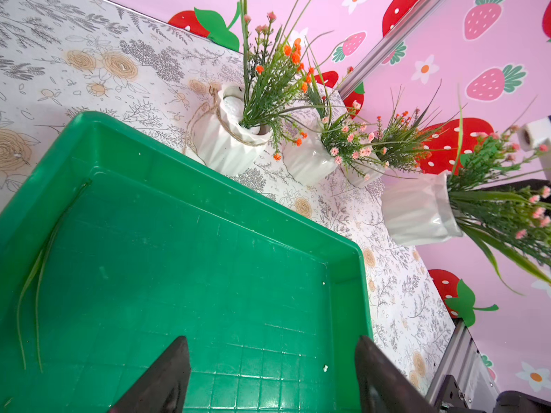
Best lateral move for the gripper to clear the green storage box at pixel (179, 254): right.
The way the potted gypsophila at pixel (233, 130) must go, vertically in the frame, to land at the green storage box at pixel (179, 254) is down.
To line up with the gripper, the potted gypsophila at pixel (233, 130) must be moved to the right in this image.
